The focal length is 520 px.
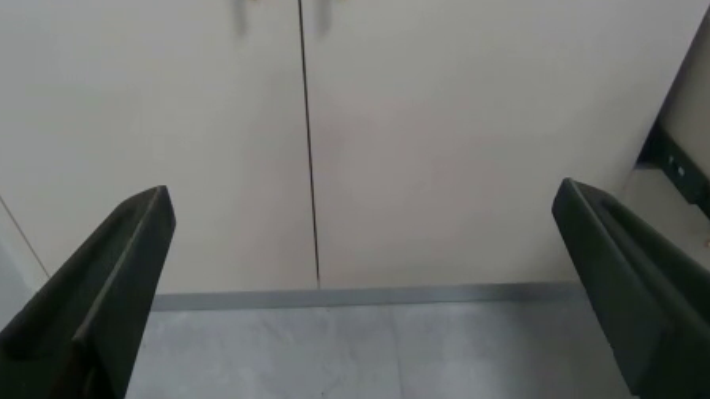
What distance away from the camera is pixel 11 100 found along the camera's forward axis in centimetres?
56.3

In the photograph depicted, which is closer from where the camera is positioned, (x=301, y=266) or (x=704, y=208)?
(x=704, y=208)

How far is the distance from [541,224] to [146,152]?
55.4 cm

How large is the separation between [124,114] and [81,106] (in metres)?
0.048

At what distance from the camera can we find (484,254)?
2.631 ft

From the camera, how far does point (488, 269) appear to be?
2.712 ft

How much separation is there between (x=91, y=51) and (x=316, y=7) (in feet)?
0.799

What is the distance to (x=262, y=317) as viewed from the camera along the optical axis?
0.938 metres

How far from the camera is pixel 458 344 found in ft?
2.915

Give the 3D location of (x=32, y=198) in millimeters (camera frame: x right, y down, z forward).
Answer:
(-432, -2, 660)

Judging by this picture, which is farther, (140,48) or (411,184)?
(411,184)

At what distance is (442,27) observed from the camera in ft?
1.794

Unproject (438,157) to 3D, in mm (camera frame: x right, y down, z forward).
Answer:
(105, -53, 664)

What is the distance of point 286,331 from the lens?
3.006ft

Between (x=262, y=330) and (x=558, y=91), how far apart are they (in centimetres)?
62.4

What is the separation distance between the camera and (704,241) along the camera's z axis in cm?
77.7

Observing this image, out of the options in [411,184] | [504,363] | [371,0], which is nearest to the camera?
[371,0]

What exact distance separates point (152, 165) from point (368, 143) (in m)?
0.274

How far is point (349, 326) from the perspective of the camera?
0.921 meters

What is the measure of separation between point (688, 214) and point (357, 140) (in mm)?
501

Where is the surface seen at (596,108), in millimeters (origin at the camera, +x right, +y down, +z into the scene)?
(288, -108, 630)

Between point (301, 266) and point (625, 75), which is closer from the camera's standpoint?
point (625, 75)

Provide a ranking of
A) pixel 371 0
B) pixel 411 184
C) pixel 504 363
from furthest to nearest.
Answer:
pixel 504 363, pixel 411 184, pixel 371 0
